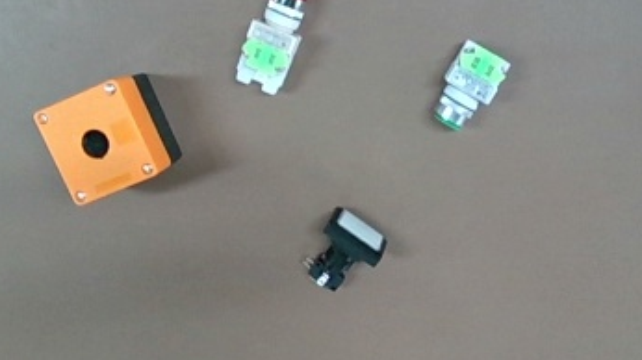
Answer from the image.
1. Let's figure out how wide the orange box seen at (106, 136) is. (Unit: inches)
The orange box seen at (106, 136) has a width of 3.4 inches.
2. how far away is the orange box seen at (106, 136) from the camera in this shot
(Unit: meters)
The estimated depth of the orange box seen at (106, 136) from the camera is 0.538 meters.
